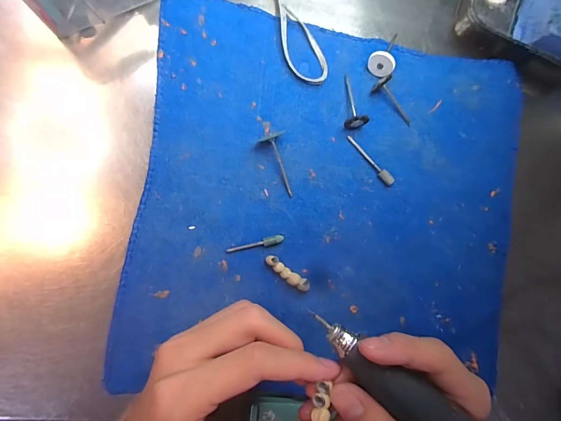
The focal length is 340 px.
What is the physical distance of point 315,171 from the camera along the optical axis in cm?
25.5

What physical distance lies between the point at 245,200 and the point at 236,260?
0.142ft

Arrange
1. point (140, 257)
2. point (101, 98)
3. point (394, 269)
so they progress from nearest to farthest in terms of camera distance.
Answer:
point (140, 257), point (394, 269), point (101, 98)

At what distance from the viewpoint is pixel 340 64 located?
26.4cm

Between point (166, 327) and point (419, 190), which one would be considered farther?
point (419, 190)

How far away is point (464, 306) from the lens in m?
0.27

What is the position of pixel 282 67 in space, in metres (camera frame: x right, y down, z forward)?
(0.001, -0.107, 0.255)

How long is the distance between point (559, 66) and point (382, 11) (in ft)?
0.51

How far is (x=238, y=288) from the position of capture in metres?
0.25

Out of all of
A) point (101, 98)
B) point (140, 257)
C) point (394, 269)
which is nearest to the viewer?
point (140, 257)

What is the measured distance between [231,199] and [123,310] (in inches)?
4.10

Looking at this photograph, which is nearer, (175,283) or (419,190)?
(175,283)

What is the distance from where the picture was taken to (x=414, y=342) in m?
0.18

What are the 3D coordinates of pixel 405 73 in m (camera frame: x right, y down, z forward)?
(0.100, -0.110, 0.273)

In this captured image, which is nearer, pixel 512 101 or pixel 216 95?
pixel 216 95

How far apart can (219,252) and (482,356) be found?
22.5cm

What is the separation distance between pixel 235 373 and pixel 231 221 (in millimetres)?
105

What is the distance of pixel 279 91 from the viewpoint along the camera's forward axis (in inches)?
10.03

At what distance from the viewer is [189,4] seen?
24.8cm

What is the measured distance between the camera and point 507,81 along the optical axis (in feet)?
0.92

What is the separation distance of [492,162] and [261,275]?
0.21 meters

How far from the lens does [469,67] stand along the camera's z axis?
10.96 inches

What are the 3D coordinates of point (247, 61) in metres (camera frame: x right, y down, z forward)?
(-0.024, -0.110, 0.251)
